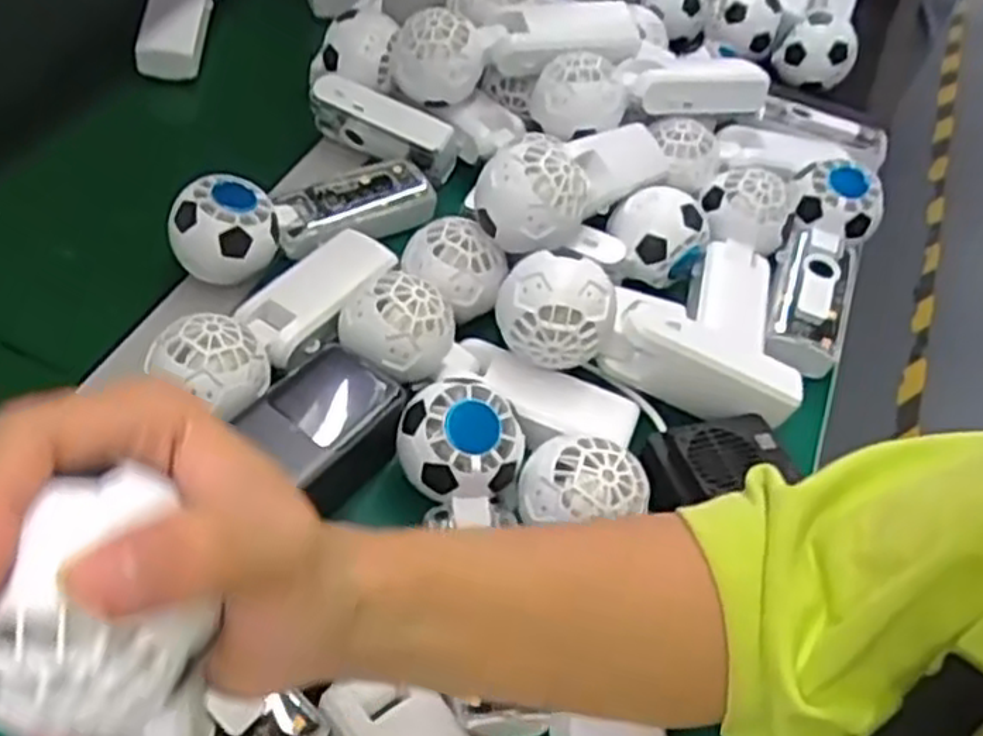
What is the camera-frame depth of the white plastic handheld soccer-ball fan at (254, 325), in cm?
49.7
